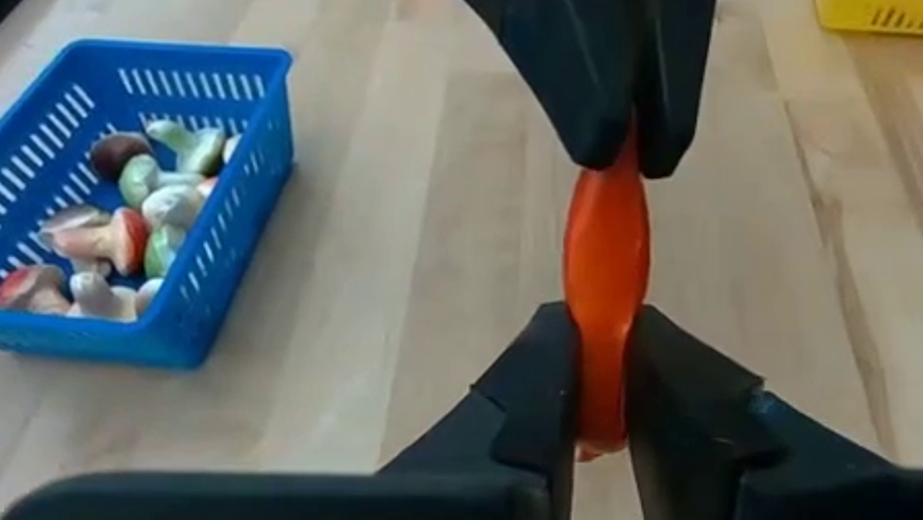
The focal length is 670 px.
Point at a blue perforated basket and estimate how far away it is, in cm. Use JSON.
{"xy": [116, 83], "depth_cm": 32.8}
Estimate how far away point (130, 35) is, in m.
0.42
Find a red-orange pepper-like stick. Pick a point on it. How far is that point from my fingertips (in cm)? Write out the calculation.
Where the fingertips would meet: pixel (597, 347), depth ≈ 11.0 cm
Red-orange pepper-like stick: pixel (605, 247), depth ≈ 9.5 cm
Ahead = object depth - fingertip depth = 9.5 - 11.0 = -1.5 cm
Right of the fingertips ≈ 0.0 cm
Down from the fingertips ≈ -1.7 cm
Total distance = √(ahead² + right² + down²) = √((-1.5)² + 0.0² + (-1.7)²) = 2.3 cm
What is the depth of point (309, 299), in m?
0.29
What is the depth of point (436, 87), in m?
0.38
